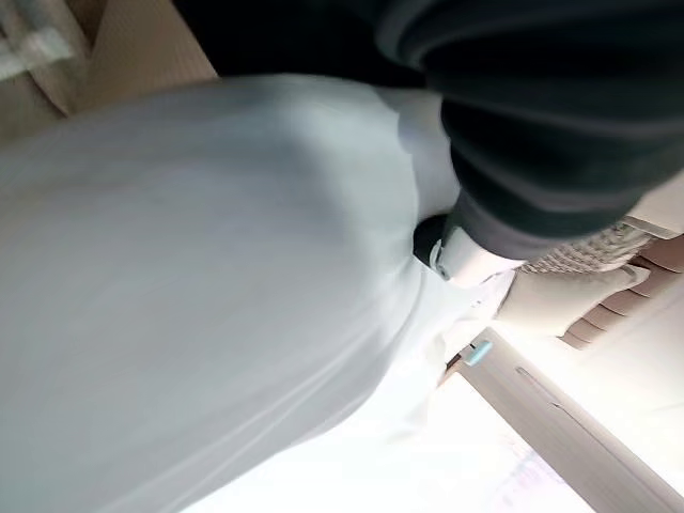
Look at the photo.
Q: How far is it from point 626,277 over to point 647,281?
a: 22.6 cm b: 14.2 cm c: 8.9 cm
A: c: 8.9 cm
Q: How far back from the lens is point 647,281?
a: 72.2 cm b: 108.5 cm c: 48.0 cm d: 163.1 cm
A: b: 108.5 cm
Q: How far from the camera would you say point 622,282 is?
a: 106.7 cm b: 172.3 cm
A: a: 106.7 cm
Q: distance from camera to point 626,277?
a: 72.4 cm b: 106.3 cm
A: b: 106.3 cm
